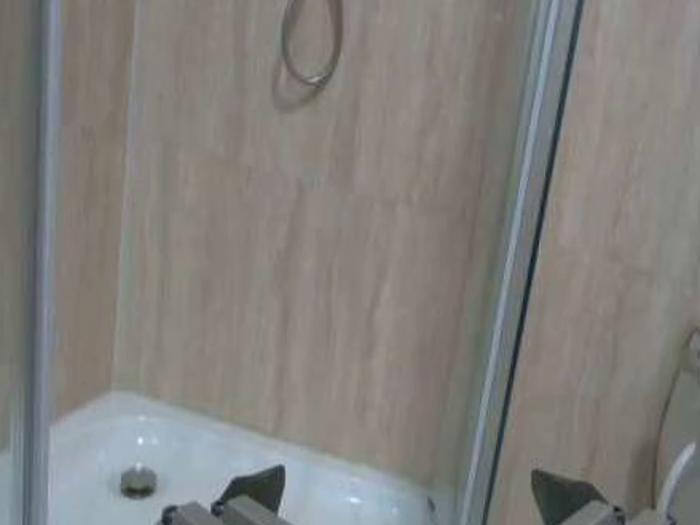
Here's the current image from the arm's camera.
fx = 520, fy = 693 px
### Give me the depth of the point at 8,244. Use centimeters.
39.5cm.

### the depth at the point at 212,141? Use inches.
46.1in.

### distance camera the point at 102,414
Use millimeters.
1176mm.

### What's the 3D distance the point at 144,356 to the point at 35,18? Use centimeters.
93.2cm.

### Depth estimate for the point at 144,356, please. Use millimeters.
1229mm.

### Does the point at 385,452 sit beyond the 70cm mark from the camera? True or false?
True.

